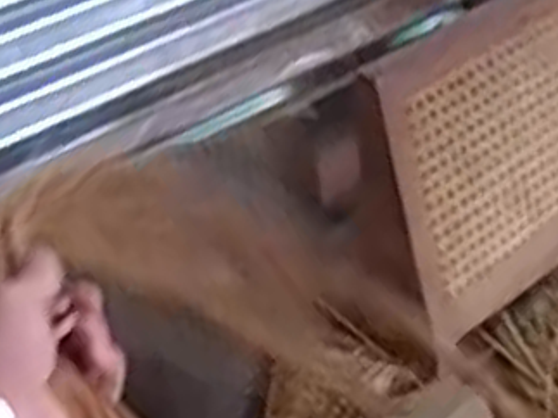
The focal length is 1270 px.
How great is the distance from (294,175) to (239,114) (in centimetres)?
19.9

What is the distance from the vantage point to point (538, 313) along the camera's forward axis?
1.353 metres

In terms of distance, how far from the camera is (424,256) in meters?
1.245

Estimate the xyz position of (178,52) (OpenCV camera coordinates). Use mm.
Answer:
(-104, -162, 1311)

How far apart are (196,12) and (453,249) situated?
354 millimetres

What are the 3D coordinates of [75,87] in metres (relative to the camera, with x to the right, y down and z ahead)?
(-0.201, -0.120, 1.243)

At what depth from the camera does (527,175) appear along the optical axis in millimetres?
1354

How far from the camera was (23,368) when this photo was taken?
578 mm

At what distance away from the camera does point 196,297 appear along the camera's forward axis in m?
0.960

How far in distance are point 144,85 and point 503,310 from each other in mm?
442

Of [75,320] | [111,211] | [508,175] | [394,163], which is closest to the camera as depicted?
[75,320]

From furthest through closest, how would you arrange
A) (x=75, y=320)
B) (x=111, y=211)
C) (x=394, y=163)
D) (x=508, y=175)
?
(x=508, y=175)
(x=394, y=163)
(x=111, y=211)
(x=75, y=320)

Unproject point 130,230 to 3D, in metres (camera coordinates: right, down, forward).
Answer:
(-0.104, 0.015, 0.884)

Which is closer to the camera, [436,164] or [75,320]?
[75,320]

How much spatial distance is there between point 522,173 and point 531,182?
1.7 centimetres

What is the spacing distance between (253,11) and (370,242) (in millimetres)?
291

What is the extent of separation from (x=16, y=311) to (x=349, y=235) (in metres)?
0.688

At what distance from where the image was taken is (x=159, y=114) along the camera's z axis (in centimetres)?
133.1

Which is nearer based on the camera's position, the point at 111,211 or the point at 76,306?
the point at 76,306

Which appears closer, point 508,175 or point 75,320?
point 75,320

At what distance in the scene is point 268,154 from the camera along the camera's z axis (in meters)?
1.212

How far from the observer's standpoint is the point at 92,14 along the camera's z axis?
3.992 feet

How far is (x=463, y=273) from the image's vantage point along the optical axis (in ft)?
4.247
